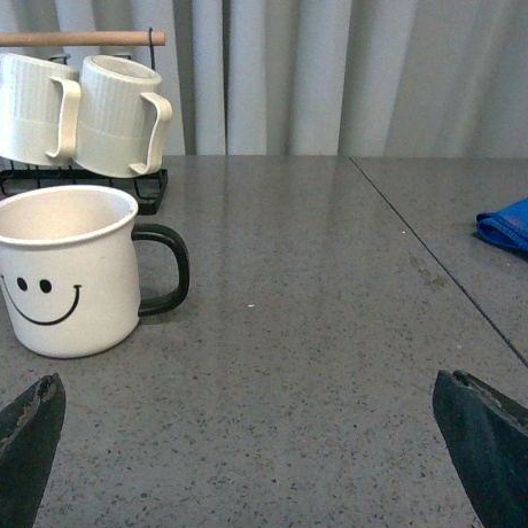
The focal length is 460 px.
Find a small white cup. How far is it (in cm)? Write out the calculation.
Location: (38, 96)
Opposite edges: (31, 163), (41, 60)
Size in pixels = √((41 − 31)² + (163 − 60)²) = 103 px
Physical size ≈ 9.6 cm
Depth = focal length × physical size ÷ size in pixels = 460 × 9.6 ÷ 103 = 42.9 cm
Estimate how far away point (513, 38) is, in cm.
66.3
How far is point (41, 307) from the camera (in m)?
0.269
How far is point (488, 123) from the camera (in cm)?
72.6
